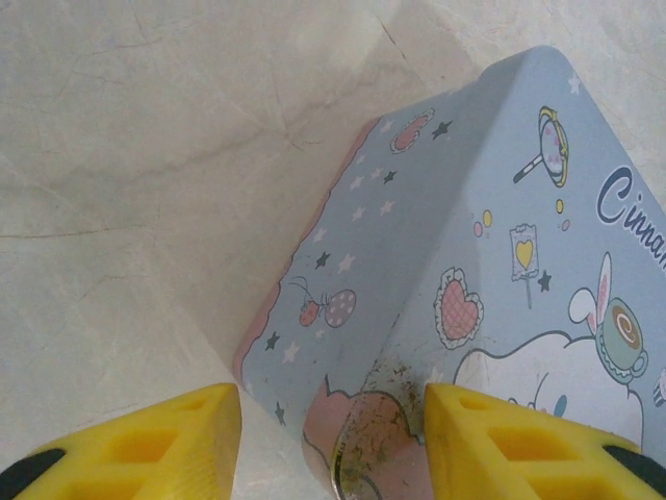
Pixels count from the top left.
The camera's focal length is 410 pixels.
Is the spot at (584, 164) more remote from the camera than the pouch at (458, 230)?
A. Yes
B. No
A.
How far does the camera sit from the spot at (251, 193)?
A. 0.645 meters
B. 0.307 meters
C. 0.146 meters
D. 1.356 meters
C.
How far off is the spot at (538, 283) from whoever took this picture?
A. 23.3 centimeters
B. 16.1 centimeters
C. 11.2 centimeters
C.
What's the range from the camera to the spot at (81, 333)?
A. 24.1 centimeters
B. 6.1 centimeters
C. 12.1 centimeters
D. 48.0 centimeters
C.
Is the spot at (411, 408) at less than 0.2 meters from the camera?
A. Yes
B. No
A.
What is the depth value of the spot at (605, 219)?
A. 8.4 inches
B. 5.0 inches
B.
